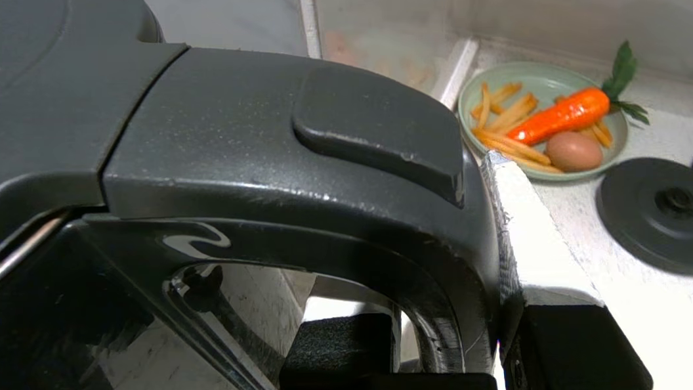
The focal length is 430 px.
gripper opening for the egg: 5.6 centimetres
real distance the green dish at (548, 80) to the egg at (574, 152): 15.1 centimetres
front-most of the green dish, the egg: the egg
